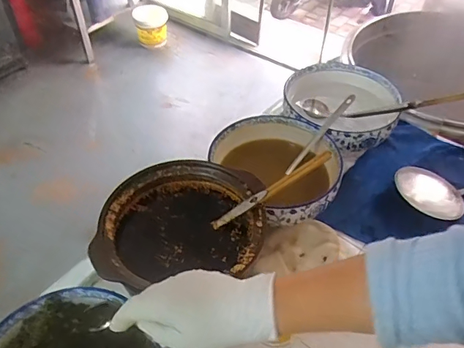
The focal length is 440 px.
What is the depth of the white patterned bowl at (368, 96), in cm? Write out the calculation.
Opposite edges: (283, 101), (402, 101)
Physical size ~ 24.8 cm
Size in pixels = 402 - 283 = 119 px
Distance from the camera = focal length * physical size / size in pixels = 440 * 24.8 / 119 = 91.7 cm
